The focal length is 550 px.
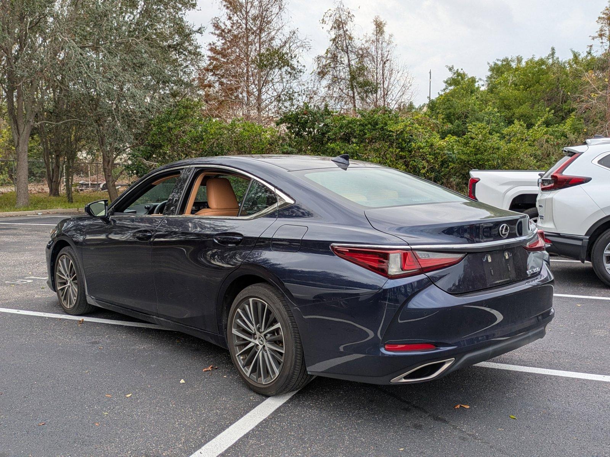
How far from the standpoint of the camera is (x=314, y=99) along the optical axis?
1065 inches

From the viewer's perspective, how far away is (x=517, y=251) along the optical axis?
3.48 m

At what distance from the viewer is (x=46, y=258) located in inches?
236

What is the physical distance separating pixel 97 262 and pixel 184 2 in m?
23.6

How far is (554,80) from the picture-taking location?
4347 centimetres

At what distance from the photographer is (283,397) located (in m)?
3.70

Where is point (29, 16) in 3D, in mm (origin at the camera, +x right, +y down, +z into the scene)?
(-10332, -7947, 20719)

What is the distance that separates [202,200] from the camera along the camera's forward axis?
14.9 ft

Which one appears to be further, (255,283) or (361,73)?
(361,73)

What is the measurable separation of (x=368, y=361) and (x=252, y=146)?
13123 millimetres

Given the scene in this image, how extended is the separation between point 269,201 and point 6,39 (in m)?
20.8

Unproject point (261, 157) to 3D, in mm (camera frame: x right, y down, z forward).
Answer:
(-348, -576, 4453)

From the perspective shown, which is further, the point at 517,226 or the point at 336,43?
the point at 336,43

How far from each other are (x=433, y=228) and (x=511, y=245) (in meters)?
0.62

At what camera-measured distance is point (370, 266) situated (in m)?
3.08

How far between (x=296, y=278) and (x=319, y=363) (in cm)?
53

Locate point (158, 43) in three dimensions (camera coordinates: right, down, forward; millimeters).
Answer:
(-6456, -8148, 24297)

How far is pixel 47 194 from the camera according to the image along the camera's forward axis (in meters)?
34.2

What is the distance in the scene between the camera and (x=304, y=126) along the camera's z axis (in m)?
15.2

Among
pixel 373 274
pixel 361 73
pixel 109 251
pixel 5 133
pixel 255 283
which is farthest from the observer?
pixel 5 133

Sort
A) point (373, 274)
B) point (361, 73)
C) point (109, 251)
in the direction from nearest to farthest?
1. point (373, 274)
2. point (109, 251)
3. point (361, 73)

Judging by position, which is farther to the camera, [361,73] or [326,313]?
[361,73]

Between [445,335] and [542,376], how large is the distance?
1431 mm
